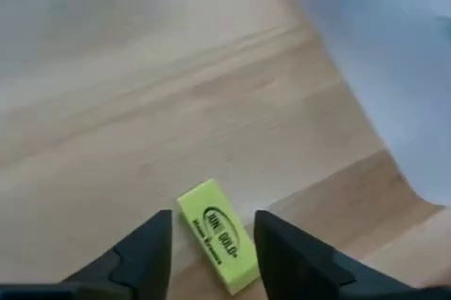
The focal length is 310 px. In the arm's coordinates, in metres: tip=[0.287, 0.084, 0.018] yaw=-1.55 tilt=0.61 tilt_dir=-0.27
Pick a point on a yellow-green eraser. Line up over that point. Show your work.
Yellow-green eraser: pixel (214, 222)
Spot straight below the gripper: (201, 230)
Gap right in the picture: about 0.006 m
Gap up in the picture: about 0.004 m
Picture right, in the arm's axes = (cos(yaw), sin(yaw)) = (cos(-1.55), sin(-1.55)) = (0.021, -1.000)
Picture up, in the arm's axes = (-sin(yaw), cos(yaw)) = (1.000, 0.021)
Move = gap right * picture right + gap up * picture up = 0.006 * (0.021, -1.000) + 0.004 * (1.000, 0.021) = (0.004, -0.006) m
Target = tip + move = (0.287, 0.084) + (0.004, -0.006) = (0.291, 0.078) m
Distance to move = sqrt(0.004^2 + (-0.006)^2) = 0.007 m
Lined up before moving (within 0.02 m)? 0.007 < 0.02, so yes
